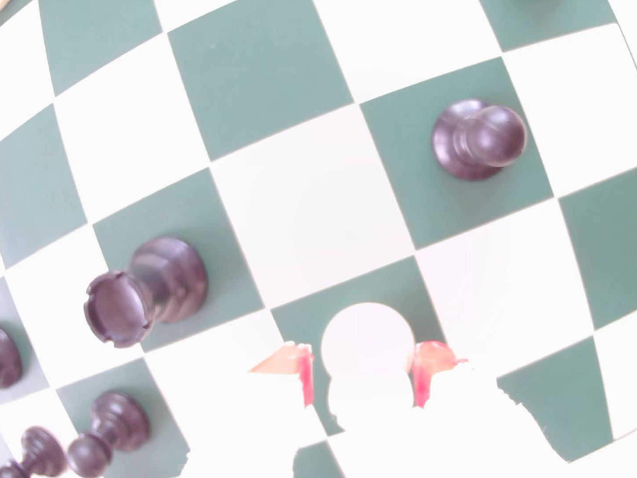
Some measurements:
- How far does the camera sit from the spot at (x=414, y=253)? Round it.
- 13 centimeters
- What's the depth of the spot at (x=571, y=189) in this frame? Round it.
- 12 centimeters
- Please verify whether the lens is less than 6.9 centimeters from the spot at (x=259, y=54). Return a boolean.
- false
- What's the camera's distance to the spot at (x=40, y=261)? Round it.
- 13 centimeters
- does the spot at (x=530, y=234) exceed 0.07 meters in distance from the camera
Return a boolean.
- true
